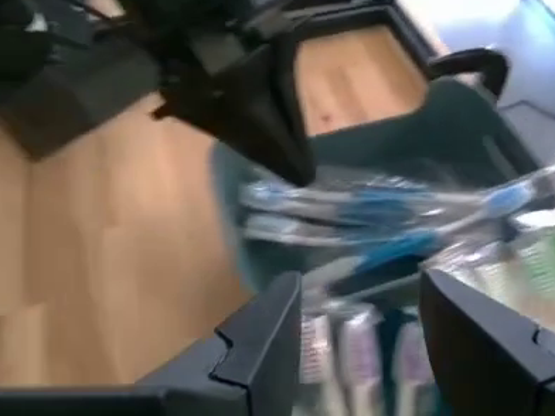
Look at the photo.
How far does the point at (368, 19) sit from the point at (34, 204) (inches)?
14.7 inches
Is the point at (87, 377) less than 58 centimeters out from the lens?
Yes
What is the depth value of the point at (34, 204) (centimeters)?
38.6 centimeters
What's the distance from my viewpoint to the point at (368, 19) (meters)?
0.495 meters
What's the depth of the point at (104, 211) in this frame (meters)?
0.379 meters
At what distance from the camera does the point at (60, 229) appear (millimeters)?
372 millimeters
